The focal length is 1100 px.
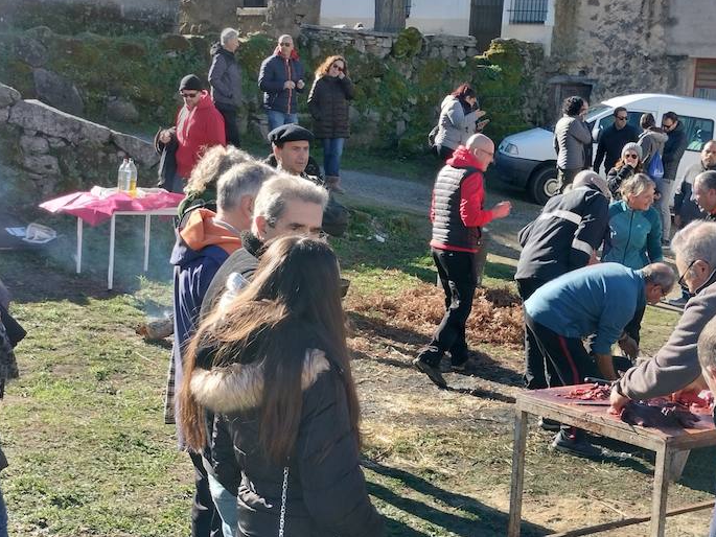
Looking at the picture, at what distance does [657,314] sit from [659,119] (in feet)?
24.3

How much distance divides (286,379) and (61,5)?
2043 centimetres

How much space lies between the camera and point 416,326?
10.1m

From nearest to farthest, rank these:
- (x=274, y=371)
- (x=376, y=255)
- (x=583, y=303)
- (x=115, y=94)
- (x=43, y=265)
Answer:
1. (x=274, y=371)
2. (x=583, y=303)
3. (x=43, y=265)
4. (x=376, y=255)
5. (x=115, y=94)

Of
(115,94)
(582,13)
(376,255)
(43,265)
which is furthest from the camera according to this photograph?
(582,13)

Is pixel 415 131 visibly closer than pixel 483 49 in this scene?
Yes

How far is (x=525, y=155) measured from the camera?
17796 mm

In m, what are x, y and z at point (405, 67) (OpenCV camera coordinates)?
(0.88, -3.66, 20.53)

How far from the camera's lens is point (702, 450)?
7678mm

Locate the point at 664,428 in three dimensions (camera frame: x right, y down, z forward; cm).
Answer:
(132, 69, 465)

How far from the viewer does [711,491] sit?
667 cm

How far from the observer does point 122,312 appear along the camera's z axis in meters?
9.61

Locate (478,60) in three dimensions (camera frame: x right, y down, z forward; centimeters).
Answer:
(237, -406, 2189)

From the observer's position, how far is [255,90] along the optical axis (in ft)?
60.6

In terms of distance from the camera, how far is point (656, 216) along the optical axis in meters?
9.71

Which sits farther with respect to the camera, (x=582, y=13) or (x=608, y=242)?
(x=582, y=13)

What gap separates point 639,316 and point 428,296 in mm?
2925

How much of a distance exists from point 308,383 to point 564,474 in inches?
168

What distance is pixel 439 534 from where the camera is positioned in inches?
228

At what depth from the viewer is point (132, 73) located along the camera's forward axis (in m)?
17.6

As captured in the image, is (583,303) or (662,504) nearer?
(662,504)

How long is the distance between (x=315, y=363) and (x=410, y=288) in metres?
8.23

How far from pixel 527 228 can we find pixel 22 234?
5557 mm
